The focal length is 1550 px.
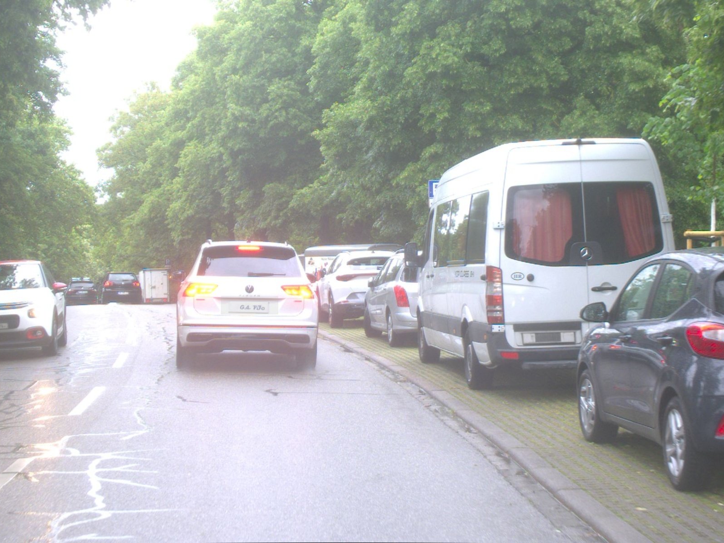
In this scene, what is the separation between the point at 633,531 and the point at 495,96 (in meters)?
30.0

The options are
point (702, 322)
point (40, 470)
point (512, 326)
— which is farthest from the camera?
point (512, 326)

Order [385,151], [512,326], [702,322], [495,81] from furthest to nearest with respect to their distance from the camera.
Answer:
[385,151] → [495,81] → [512,326] → [702,322]

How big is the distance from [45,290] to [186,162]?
53771mm

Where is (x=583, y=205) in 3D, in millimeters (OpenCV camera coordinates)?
(2198, -647, 15426)

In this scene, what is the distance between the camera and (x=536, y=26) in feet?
121

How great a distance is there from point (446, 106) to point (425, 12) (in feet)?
7.87

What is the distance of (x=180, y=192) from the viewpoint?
76422 millimetres

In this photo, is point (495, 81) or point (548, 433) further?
point (495, 81)

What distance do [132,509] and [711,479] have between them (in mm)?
3431

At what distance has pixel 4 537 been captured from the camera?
818 cm

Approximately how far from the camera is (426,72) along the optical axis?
3778cm

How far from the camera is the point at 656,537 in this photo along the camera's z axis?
27.2 ft

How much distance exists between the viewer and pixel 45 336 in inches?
925

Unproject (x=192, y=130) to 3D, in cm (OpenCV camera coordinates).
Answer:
(-852, -705, 7783)

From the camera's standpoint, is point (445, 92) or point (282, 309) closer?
point (282, 309)

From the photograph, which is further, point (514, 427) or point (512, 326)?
point (512, 326)

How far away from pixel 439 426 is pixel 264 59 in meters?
51.1

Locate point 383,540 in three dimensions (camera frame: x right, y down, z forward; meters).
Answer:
(0.12, 1.43, 8.29)

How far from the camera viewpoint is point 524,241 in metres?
15.4

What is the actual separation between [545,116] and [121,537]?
3115 cm

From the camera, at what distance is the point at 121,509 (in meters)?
9.12

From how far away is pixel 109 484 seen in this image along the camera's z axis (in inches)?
398
